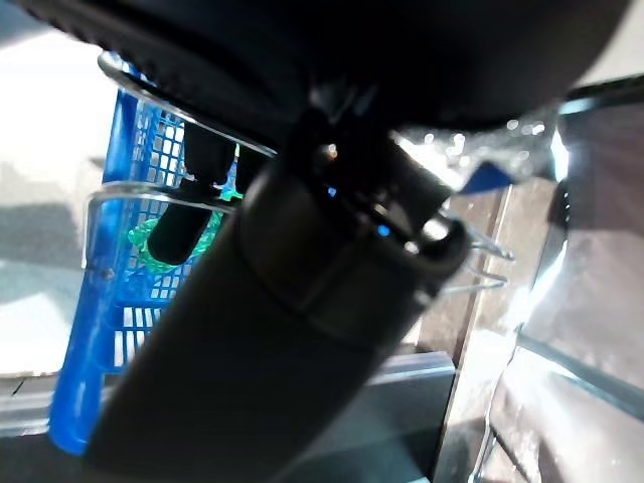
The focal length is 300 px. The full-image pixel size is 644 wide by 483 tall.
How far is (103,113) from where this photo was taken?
0.403m

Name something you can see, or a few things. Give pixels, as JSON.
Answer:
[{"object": "thin wire handle", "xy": [151, 190]}]

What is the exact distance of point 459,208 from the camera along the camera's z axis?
0.659 meters
